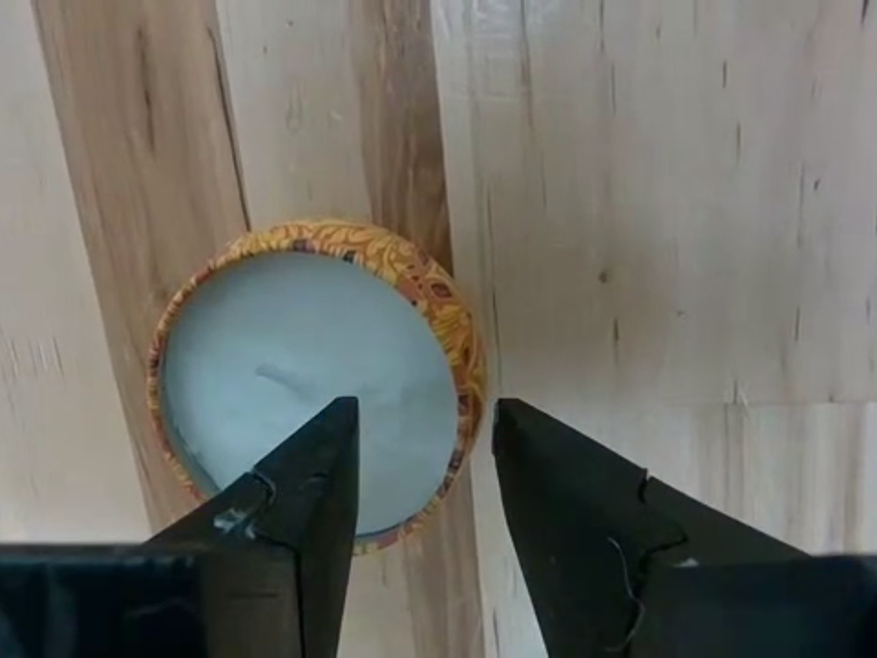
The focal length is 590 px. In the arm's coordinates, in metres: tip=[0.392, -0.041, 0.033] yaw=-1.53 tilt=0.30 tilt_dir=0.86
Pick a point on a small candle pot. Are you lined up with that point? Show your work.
Small candle pot: at (318, 373)
Where the gripper would land: (429, 436)
Offset right in the picture: about -0.018 m
Offset up in the picture: about 0.013 m
Picture right, in the arm's axes = (cos(yaw), sin(yaw)) = (cos(-1.53), sin(-1.53)) = (0.041, -0.999)
Picture up, in the arm's axes = (-sin(yaw), cos(yaw)) = (0.999, 0.041)
Move = offset right * picture right + offset up * picture up = -0.018 * (0.041, -0.999) + 0.013 * (0.999, 0.041) = (0.012, 0.019) m
New position = tip + move = (0.392, -0.041) + (0.012, 0.019) = (0.404, -0.022) m
Distance to move = sqrt(0.012^2 + 0.019^2) = 0.022 m
Lined up (within 0.02 m)? 0.022 >= 0.02, so no
